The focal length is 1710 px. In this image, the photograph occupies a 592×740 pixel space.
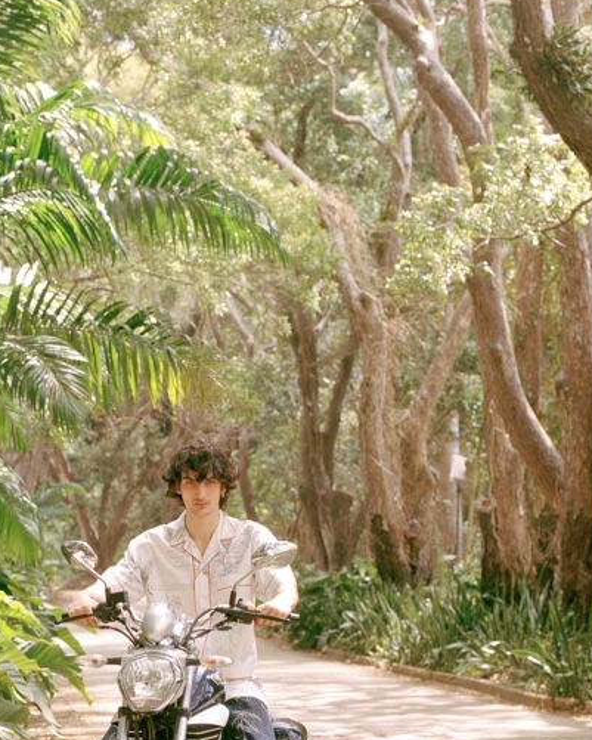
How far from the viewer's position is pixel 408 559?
26.0 metres

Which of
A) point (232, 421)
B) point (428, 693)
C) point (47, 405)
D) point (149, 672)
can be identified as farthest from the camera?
point (232, 421)

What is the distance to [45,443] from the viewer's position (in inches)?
1558

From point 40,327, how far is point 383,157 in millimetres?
20205

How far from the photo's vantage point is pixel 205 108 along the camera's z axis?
25.1 metres

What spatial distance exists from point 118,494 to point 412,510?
26364 mm

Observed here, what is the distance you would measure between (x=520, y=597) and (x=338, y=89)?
14.3 m

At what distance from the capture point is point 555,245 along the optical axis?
1865 centimetres

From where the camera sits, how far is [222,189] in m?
13.1

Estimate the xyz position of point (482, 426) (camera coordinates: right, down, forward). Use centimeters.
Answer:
(368, 112, 3418)

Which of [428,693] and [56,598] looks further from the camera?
[56,598]

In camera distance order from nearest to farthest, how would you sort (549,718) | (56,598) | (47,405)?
1. (47,405)
2. (549,718)
3. (56,598)

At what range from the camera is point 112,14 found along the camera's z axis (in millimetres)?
25160

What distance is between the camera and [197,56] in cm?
2227

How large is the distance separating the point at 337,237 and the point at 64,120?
12.8 meters

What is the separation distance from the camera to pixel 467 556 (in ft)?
135

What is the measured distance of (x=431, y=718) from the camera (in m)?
15.1

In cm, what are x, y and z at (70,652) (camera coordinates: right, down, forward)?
(-189, 236, 1410)

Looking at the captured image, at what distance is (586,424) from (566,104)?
4291 mm

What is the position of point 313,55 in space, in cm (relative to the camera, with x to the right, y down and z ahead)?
(24, -444, 2472)

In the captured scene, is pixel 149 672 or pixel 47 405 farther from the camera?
pixel 47 405

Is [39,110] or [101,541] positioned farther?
[101,541]

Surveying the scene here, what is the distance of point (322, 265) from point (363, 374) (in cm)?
229
